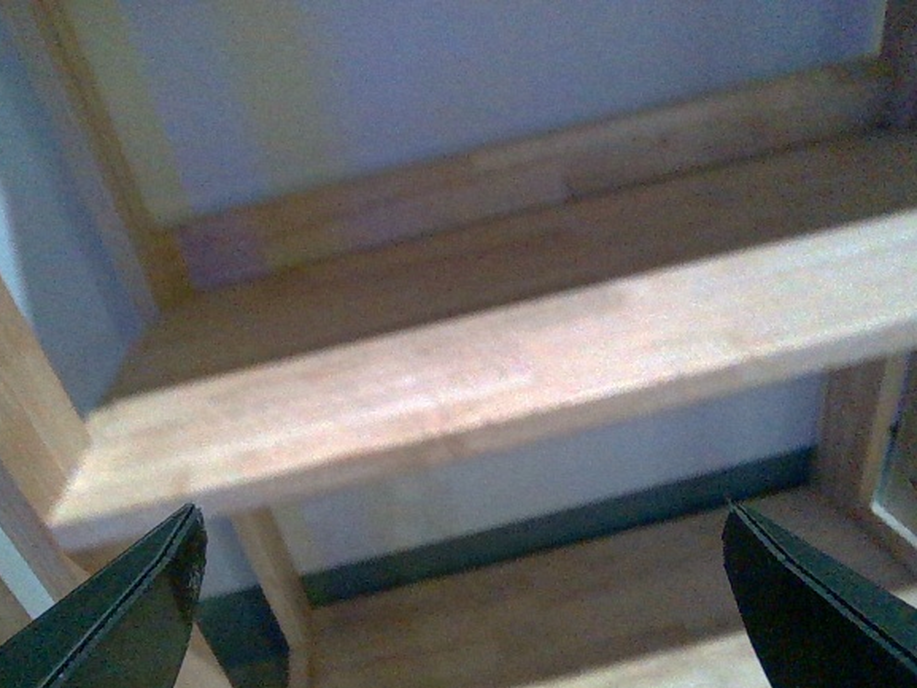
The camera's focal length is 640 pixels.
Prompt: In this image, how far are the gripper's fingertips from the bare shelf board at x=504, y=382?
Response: About 207 millimeters

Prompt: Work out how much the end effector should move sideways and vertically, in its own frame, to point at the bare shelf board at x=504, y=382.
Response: 37 millimeters right / 79 millimeters down

